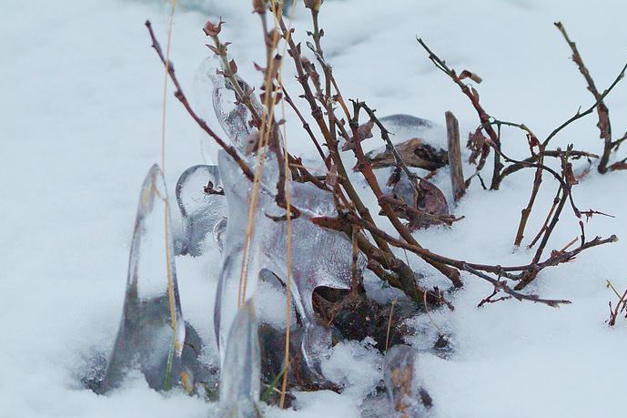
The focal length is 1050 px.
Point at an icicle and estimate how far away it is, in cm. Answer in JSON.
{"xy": [151, 301], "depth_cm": 50.0}
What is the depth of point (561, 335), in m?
0.550
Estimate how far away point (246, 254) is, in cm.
49.6
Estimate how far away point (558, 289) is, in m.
0.590
